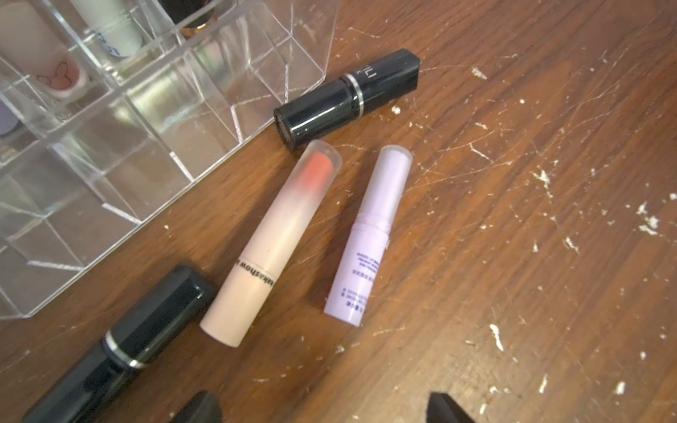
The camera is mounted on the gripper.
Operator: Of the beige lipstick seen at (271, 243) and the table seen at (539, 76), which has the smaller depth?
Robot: beige lipstick
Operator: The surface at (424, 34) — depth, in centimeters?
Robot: 19.4
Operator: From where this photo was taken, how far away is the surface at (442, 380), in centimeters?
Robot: 14.5
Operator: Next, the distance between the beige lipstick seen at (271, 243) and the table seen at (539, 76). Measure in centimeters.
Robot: 19.6
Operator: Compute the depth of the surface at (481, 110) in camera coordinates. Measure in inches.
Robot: 7.4
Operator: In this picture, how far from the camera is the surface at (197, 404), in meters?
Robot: 0.081
